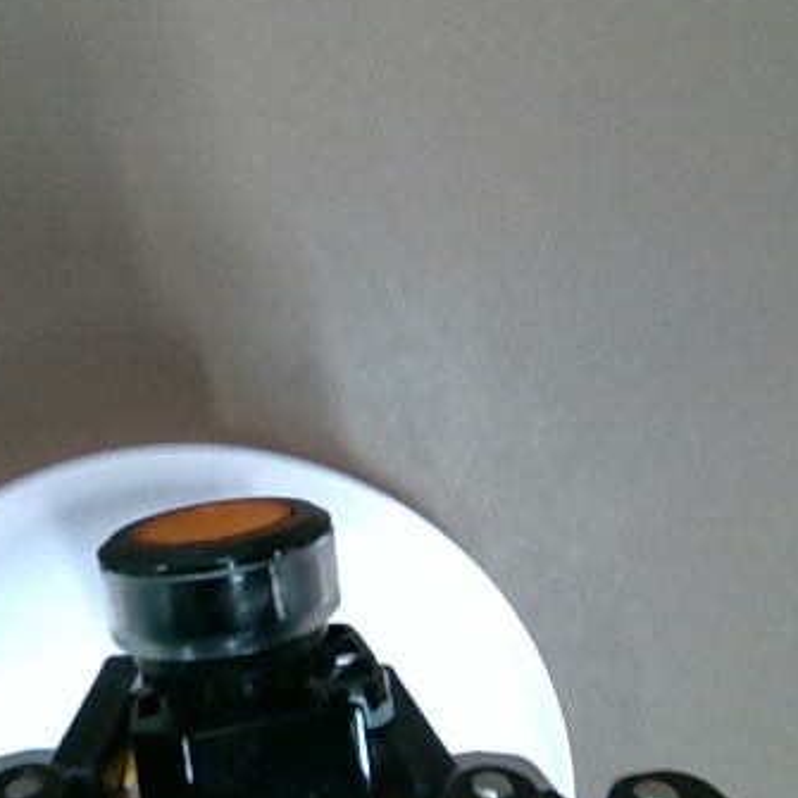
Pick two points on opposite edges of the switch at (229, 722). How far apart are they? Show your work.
True size ≈ 3.4 cm
Opposite edges: (131, 732), (368, 708)
Size in pixels = √((368 - 131)² + (732 - 708)²) = 238 px
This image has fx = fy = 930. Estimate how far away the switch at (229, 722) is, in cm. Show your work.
Depth = focal length × true size / size in pixels = 930 × 3.4 / 238 = 13.3 cm
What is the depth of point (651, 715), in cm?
24.3
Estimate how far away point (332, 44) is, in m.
0.22
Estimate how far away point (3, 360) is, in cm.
22.1
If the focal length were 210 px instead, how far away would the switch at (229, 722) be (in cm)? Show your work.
Depth = focal length × true size / size in pixels = 210 × 3.4 / 238 = 3.0 cm
